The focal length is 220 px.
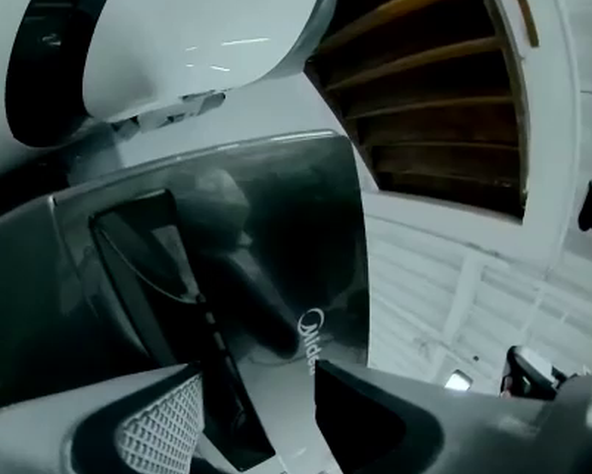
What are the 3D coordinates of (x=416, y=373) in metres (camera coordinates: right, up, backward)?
(1.605, -1.723, -2.463)

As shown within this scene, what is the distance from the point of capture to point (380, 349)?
305.2 cm

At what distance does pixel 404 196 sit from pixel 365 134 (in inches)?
24.64

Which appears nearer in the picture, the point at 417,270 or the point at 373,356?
the point at 417,270

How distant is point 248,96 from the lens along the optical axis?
1.372 metres

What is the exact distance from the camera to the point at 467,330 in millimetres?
1797

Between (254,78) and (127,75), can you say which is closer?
(127,75)

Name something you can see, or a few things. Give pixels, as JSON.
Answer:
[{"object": "detergent drawer", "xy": [161, 286]}]

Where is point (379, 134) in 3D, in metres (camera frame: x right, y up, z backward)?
(0.666, 0.810, -1.677)

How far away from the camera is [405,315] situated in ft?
8.170

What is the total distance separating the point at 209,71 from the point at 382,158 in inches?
75.95

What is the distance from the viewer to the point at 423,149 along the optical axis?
1.556m

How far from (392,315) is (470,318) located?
1043mm

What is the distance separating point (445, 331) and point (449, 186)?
1282mm

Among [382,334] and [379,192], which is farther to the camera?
[382,334]

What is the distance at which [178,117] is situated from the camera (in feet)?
3.113

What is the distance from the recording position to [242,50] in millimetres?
255

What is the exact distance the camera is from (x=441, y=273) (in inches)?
77.49
